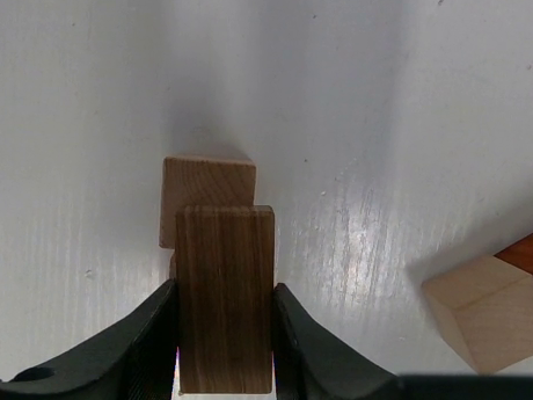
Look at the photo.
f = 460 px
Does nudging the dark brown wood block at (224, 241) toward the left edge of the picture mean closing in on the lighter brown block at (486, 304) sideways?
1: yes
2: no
2
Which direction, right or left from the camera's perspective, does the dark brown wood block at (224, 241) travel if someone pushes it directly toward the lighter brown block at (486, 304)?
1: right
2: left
1
